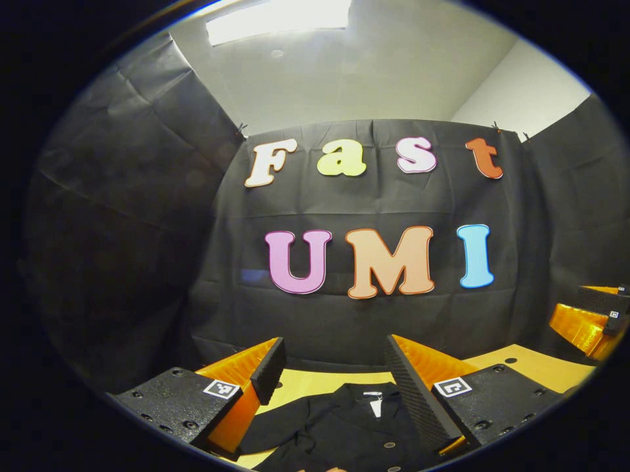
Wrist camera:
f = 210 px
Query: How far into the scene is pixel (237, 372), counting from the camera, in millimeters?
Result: Roughly 89 millimeters.
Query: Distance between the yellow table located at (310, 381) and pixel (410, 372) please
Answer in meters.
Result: Estimated: 0.647 meters.
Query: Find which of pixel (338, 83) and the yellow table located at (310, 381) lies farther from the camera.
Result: Pixel (338, 83) is the more distant one.
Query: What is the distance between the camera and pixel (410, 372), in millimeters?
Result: 78 millimeters or so.
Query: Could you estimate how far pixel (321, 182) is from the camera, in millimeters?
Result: About 894 millimeters from the camera.
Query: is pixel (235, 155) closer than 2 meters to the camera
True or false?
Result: true
